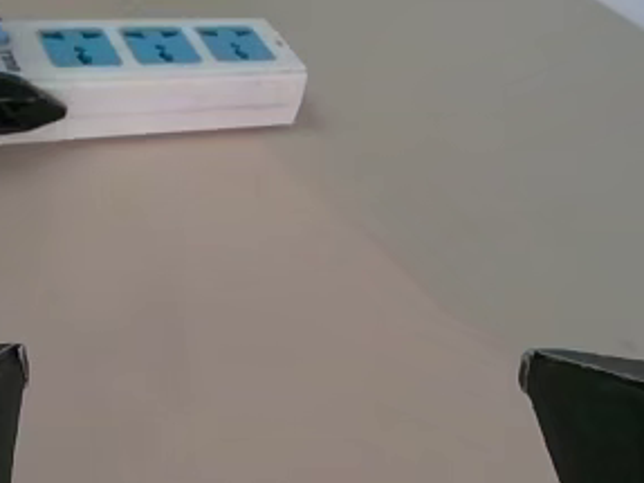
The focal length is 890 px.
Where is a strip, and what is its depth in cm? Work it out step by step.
Pixel: (151, 70)
Edges: (124, 21), (129, 136)
Apparent size = sqrt((129 - 124)^2 + (136 - 21)^2) = 115 px
Actual size: about 5.9 cm
Depth = focal length * actual size / apparent size = 890 * 5.9 / 115 = 45.7 cm
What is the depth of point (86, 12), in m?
0.51
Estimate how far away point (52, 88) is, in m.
0.40
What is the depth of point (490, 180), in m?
0.49
